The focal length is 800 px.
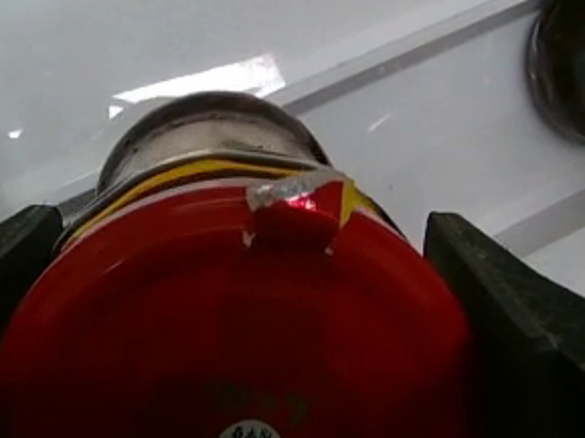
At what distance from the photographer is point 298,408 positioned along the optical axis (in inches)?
4.30

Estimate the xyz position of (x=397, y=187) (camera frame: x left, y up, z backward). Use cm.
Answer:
(-3.7, 1.2, -28.5)

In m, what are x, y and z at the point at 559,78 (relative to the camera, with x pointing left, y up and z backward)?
(-0.092, 0.048, -0.271)

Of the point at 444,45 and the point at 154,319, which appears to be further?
the point at 444,45

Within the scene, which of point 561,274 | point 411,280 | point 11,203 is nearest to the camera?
point 411,280

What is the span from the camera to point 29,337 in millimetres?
111

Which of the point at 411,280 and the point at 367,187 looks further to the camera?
the point at 367,187

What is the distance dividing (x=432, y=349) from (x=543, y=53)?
7.75 inches

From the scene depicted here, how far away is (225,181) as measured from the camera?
12.0 cm

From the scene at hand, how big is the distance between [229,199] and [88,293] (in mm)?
23

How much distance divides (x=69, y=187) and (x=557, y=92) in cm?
16.8

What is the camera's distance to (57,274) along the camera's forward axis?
11.2 centimetres

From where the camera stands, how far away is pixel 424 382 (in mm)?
109

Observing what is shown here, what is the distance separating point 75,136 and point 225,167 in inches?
5.39

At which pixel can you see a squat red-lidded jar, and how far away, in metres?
[235,426], 0.109 metres

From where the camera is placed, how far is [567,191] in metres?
0.302

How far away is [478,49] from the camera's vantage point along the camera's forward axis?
0.286m

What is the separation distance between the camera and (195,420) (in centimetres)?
10.9
